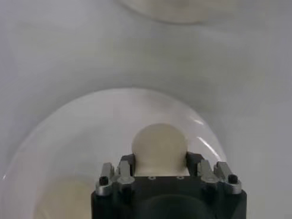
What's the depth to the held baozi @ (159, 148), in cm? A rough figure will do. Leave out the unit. 22
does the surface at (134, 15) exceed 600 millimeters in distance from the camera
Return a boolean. False
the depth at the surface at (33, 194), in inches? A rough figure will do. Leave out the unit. 10
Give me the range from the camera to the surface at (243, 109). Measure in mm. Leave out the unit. 314
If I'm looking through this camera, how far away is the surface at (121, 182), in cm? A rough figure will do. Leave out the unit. 15
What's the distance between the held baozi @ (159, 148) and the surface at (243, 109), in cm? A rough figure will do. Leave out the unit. 18
